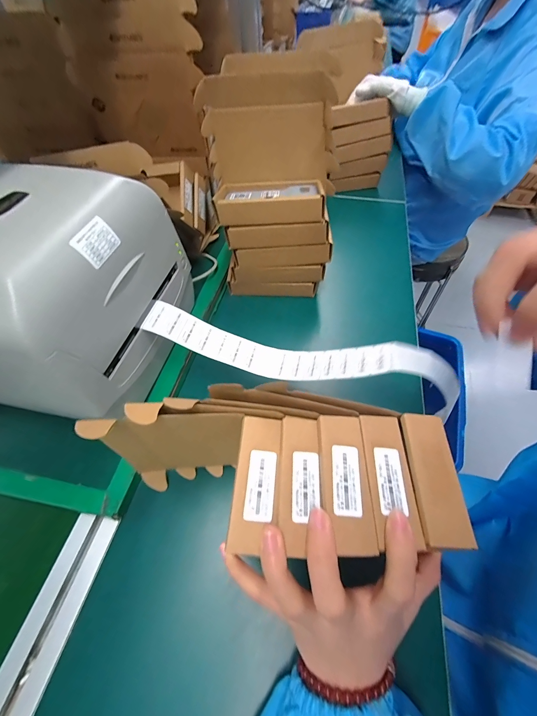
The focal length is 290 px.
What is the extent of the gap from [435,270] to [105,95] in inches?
34.86

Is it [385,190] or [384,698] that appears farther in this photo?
[385,190]

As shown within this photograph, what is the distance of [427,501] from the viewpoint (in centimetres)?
16.4

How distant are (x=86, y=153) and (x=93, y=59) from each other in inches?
4.59

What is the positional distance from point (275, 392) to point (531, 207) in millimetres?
2234

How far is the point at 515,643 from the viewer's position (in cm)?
18.1

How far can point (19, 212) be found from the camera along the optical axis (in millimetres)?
239

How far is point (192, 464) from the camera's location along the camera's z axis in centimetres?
30.0

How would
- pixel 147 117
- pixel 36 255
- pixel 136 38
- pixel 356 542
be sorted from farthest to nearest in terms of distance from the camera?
pixel 147 117 > pixel 136 38 > pixel 36 255 > pixel 356 542

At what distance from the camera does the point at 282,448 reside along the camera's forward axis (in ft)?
0.609

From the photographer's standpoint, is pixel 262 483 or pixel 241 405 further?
pixel 241 405

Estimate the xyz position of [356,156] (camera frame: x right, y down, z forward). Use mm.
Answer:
(176, -396, 584)

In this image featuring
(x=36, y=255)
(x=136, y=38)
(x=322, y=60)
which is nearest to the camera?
(x=36, y=255)

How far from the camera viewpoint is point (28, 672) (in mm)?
227

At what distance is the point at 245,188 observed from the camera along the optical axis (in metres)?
0.405

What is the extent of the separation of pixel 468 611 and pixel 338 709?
0.639ft

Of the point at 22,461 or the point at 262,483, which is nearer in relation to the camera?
the point at 262,483

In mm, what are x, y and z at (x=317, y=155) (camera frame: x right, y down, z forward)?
(64, -255, 377)

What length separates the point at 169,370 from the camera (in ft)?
1.160

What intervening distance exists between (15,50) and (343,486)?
60.0 centimetres

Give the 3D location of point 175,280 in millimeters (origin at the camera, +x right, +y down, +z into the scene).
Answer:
(-109, -91, 361)

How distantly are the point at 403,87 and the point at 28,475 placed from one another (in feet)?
2.625

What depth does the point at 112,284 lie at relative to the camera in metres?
0.264
